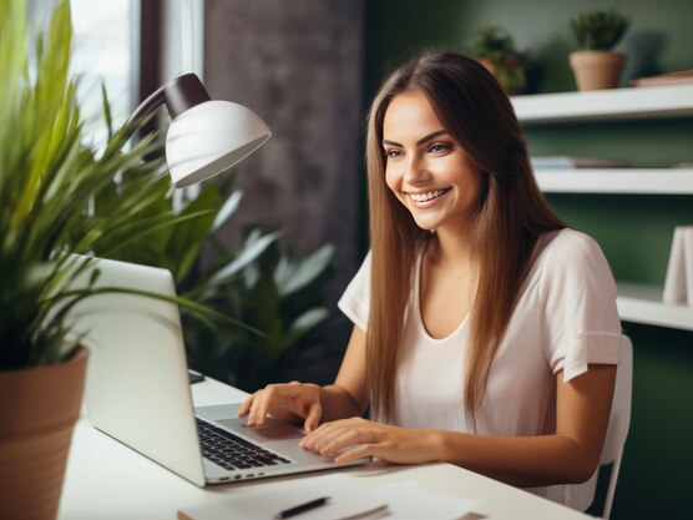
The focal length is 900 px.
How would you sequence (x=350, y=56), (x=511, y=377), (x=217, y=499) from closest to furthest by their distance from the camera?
(x=217, y=499)
(x=511, y=377)
(x=350, y=56)

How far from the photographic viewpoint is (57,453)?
858 millimetres

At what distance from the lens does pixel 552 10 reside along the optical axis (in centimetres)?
314

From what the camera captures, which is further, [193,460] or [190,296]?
[190,296]

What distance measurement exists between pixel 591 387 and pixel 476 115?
21.4 inches

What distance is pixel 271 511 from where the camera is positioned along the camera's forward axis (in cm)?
108

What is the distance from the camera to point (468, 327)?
1.72 metres

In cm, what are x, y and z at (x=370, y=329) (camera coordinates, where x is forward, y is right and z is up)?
(183, 5, -14)

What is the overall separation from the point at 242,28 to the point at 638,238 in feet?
5.46

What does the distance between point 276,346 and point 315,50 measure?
1.29 m

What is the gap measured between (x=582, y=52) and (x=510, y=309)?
1.37 metres

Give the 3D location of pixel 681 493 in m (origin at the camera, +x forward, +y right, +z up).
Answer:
(2.81, 1.04, -0.73)

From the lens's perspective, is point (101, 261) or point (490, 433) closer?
point (101, 261)

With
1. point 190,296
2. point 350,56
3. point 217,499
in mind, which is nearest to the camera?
point 217,499

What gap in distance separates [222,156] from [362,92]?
2.62 m

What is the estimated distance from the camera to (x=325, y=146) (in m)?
3.74

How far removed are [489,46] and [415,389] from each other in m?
1.68

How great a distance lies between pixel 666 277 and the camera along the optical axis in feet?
9.18

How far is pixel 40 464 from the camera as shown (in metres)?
0.84

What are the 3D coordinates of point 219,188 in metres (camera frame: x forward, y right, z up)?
(3.24, -0.45, 0.25)

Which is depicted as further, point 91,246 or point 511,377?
point 511,377

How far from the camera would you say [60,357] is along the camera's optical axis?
0.84 metres

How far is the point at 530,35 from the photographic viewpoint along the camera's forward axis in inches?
126
